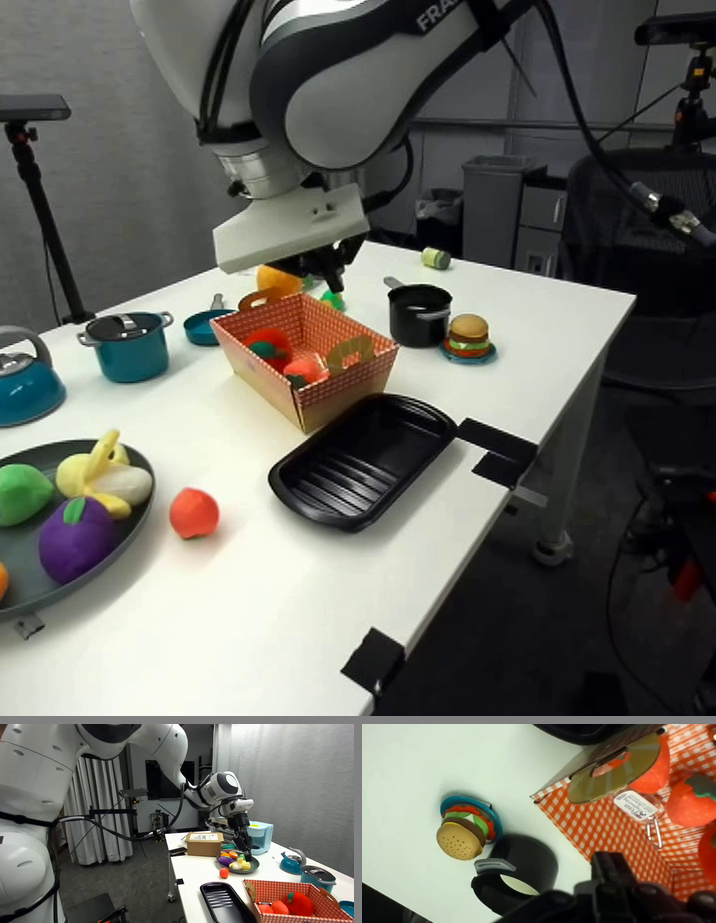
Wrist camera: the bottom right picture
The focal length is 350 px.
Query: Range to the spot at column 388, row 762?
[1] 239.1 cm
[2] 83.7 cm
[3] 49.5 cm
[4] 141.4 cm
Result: [3]
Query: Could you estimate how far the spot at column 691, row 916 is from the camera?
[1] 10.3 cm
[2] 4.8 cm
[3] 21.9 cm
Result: [1]
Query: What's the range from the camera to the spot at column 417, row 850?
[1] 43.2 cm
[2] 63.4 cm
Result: [2]
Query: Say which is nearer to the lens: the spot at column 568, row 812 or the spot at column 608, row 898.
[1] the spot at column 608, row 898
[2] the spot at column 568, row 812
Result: [1]
